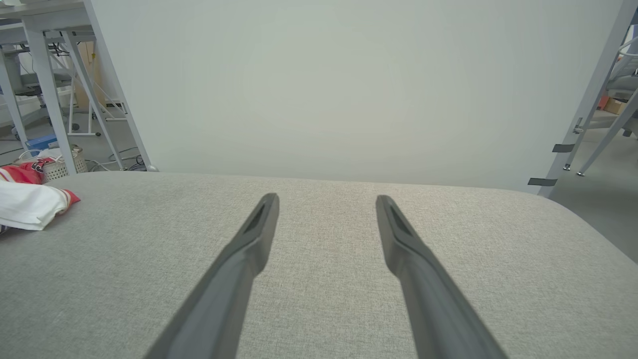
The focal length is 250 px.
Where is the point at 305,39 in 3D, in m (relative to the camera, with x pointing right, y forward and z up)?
(-0.031, 0.546, 0.314)

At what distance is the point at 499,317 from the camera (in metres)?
0.223

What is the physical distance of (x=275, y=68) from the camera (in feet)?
1.935

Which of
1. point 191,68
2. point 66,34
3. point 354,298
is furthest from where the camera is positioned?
point 66,34

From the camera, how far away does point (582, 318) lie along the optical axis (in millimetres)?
219

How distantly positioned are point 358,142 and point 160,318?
0.539 metres

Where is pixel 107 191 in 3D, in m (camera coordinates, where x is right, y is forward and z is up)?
(-0.388, 0.437, -0.023)

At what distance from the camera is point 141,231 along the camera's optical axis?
0.334 m

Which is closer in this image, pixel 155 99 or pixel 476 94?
pixel 476 94

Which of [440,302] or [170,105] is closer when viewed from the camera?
[440,302]

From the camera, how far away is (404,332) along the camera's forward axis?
0.698ft

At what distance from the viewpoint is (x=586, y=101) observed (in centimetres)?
49.9

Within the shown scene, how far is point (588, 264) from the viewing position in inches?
11.01

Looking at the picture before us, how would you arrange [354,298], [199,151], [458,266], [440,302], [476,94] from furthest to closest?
[199,151] > [476,94] > [458,266] > [354,298] > [440,302]

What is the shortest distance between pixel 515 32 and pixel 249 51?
1.869 ft

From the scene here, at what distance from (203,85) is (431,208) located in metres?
0.627

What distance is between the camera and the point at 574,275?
26.3cm

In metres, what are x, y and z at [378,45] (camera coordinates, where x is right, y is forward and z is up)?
(0.128, 0.525, 0.291)

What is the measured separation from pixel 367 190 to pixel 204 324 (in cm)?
39.7

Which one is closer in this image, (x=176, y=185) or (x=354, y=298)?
(x=354, y=298)

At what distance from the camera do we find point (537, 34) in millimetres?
461

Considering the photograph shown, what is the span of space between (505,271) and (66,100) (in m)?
3.322

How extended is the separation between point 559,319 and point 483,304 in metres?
0.071
